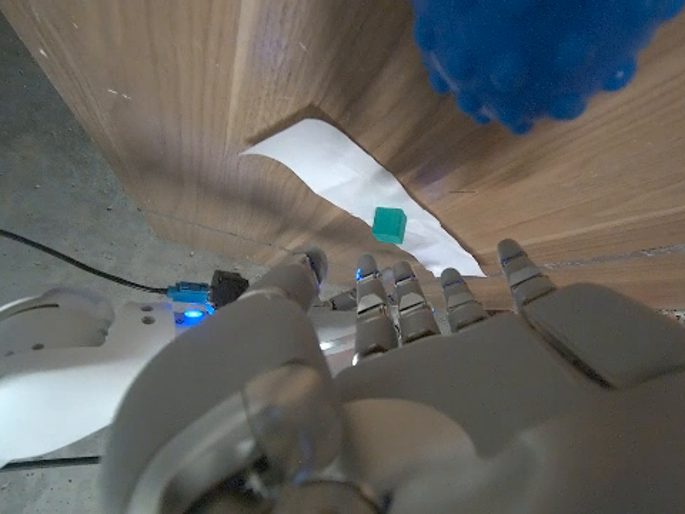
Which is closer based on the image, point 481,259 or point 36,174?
point 481,259

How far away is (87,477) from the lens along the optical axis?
26.83 inches

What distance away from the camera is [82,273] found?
75.6cm

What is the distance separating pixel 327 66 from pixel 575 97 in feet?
0.40

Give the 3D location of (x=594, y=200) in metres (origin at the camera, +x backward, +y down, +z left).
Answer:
(-0.210, -0.037, -0.182)

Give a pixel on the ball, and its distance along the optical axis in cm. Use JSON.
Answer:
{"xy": [544, 57], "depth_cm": 6.1}

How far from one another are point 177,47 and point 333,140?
0.09 m

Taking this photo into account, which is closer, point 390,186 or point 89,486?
point 390,186

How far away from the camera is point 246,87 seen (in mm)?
192

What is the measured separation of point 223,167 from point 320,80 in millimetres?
170

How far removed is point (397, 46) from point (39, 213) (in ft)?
2.96

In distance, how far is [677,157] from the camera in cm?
15.3

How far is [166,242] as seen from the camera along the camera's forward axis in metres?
0.80

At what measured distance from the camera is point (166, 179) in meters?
0.38

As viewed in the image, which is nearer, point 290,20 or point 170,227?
point 290,20

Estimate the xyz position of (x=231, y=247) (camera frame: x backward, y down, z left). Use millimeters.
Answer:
(-680, -16, 220)

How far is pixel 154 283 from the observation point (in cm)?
77.9

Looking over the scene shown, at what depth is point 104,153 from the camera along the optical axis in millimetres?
350
